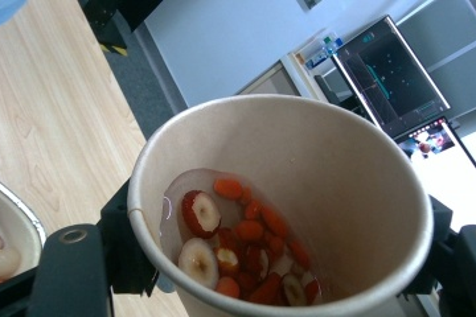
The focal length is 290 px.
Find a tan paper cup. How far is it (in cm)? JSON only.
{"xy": [328, 168], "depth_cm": 10.8}
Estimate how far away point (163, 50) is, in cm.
173.6
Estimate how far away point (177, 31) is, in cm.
166.7
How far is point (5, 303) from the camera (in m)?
0.060
